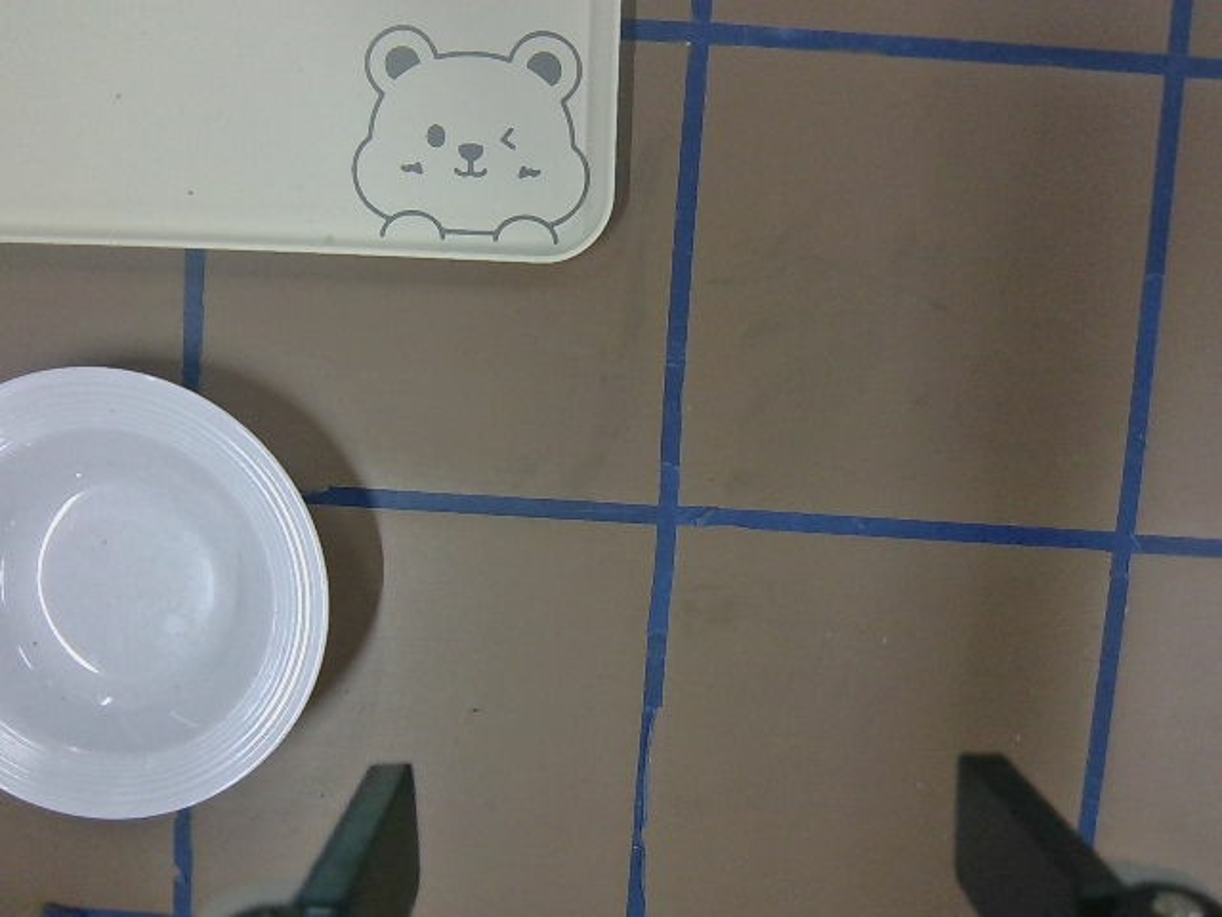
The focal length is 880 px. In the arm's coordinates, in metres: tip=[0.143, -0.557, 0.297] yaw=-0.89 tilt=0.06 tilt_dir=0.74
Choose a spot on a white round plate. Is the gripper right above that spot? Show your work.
White round plate: at (163, 574)
Going straight down, the gripper lands at: (643, 549)
Gap right in the picture ~ -0.246 m
Gap up in the picture ~ -0.007 m
Picture right, in the arm's axes = (cos(yaw), sin(yaw)) = (cos(-0.89), sin(-0.89)) = (0.629, -0.777)
Picture up, in the arm's axes = (-sin(yaw), cos(yaw)) = (0.777, 0.629)
Move = gap right * picture right + gap up * picture up = -0.246 * (0.629, -0.777) + (-0.007) * (0.777, 0.629) = (-0.160, 0.187) m
Target = tip + move = (0.143, -0.557) + (-0.160, 0.187) = (-0.017, -0.370) m
Distance to move = sqrt((-0.160)**2 + 0.187**2) = 0.246 m
Lined up (within 0.02 m)? 0.246 >= 0.02, so no
